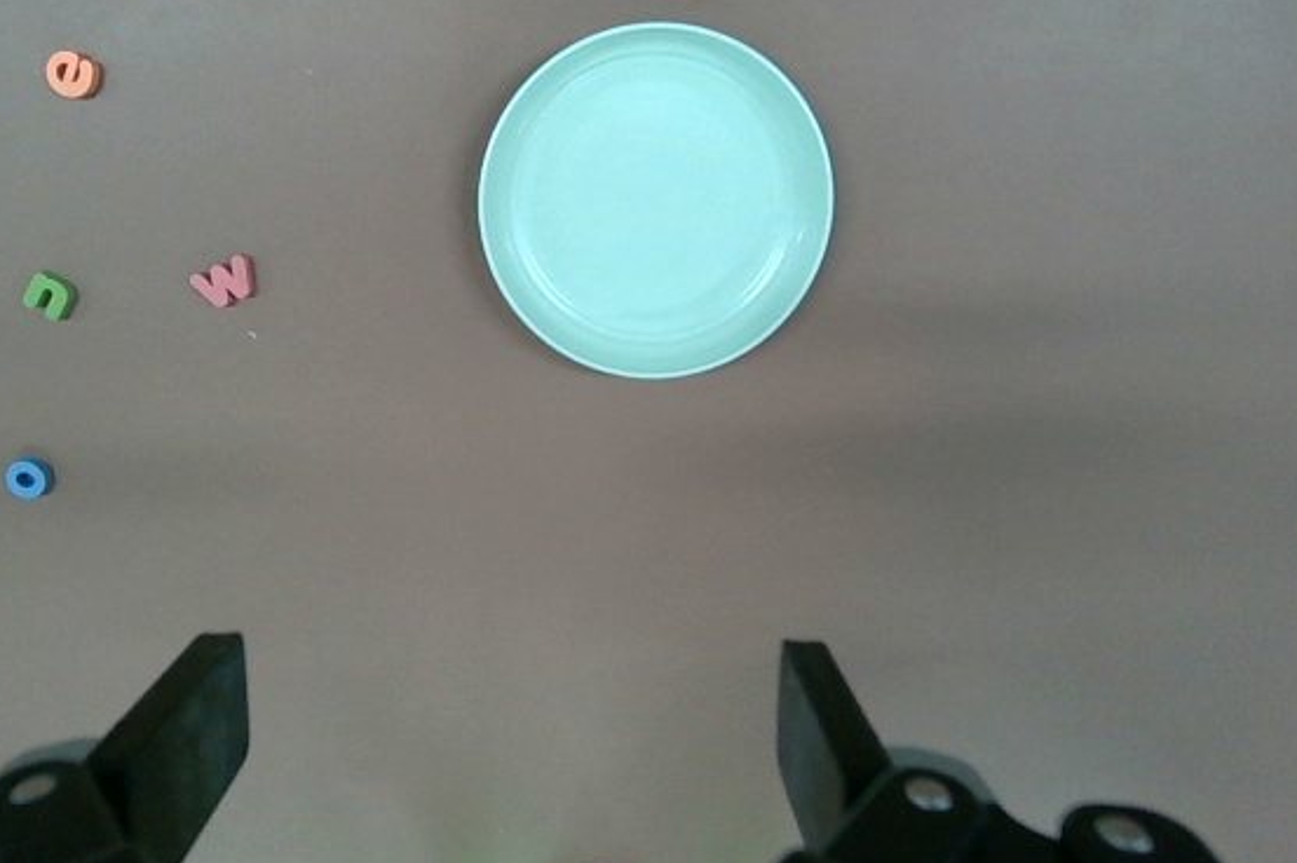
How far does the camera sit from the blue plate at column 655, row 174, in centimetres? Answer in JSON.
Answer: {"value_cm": 52.3}
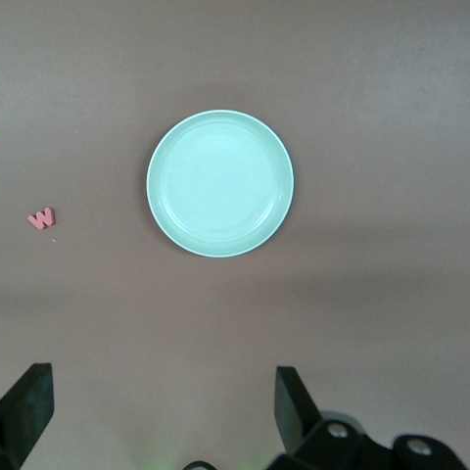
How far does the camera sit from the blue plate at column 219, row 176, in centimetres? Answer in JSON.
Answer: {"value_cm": 52.8}
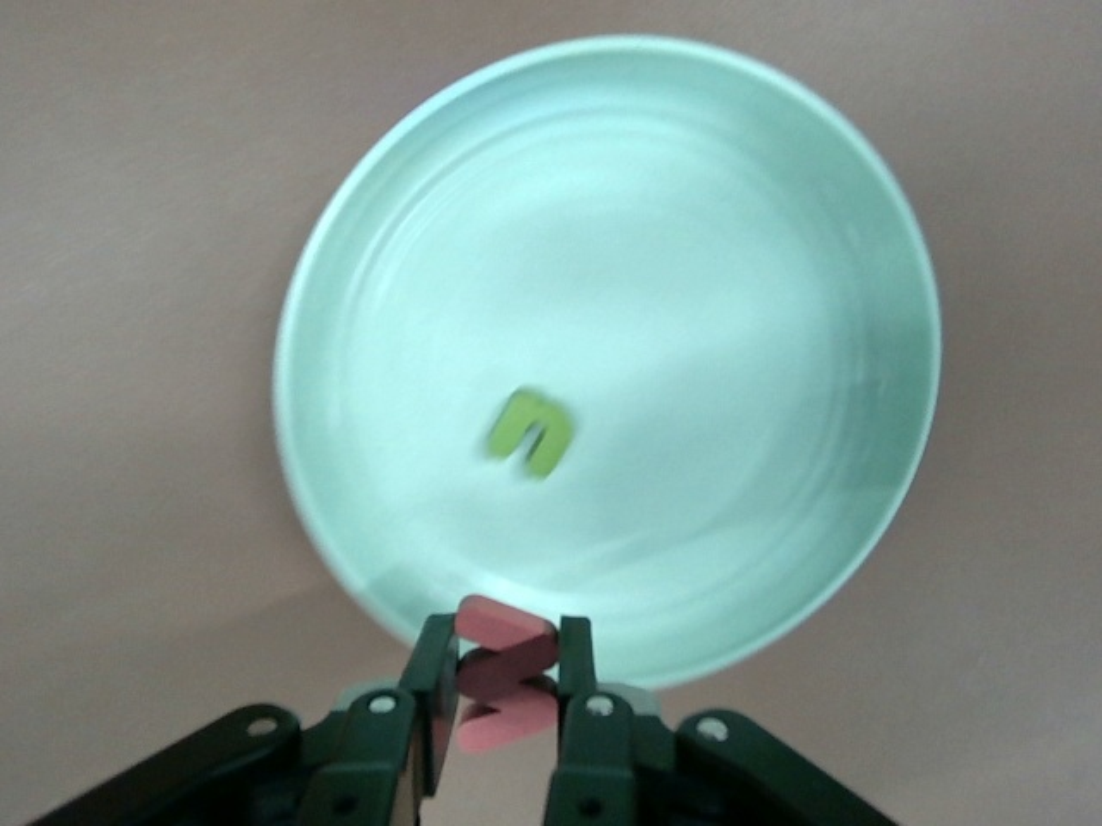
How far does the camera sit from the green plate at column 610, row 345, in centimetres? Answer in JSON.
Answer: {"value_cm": 21.3}
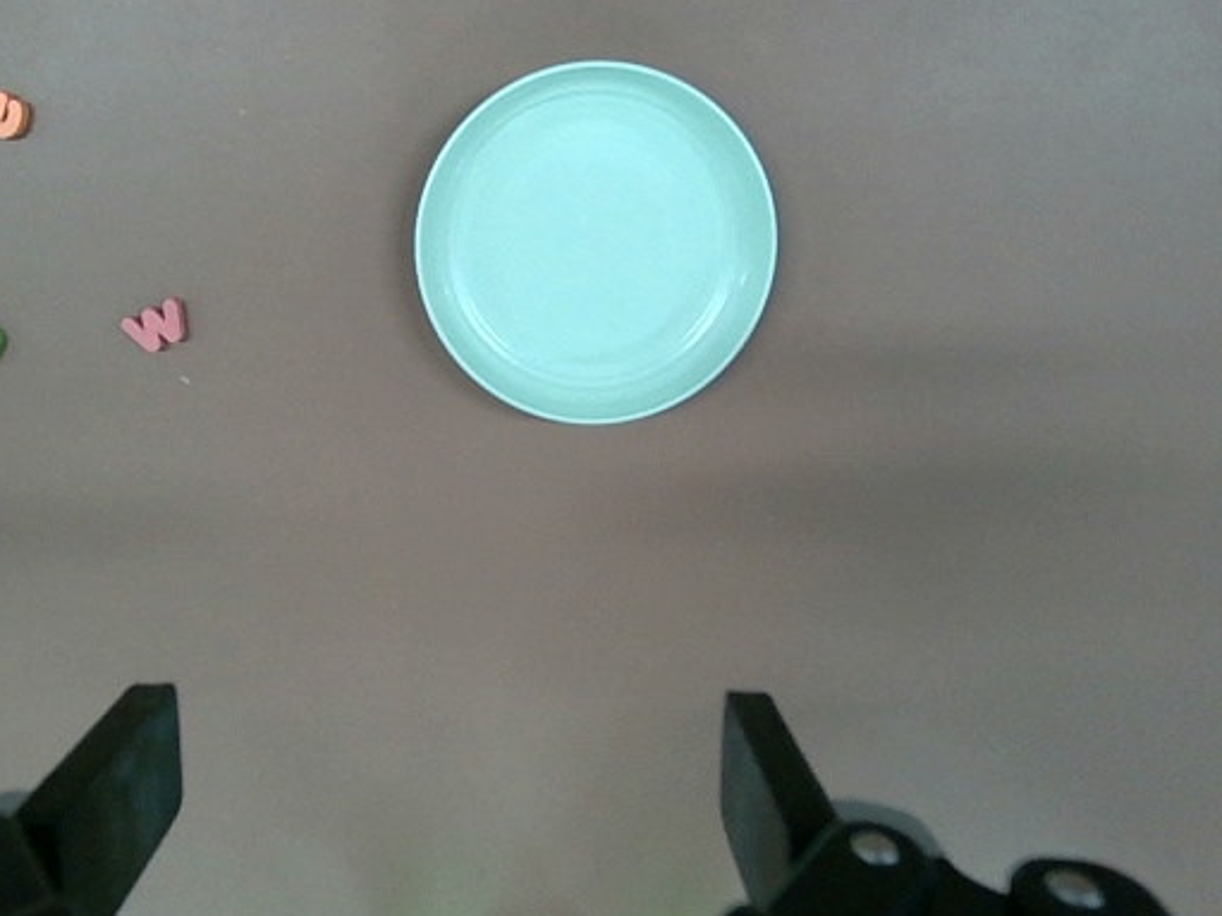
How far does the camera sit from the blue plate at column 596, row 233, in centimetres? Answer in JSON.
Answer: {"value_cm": 52.5}
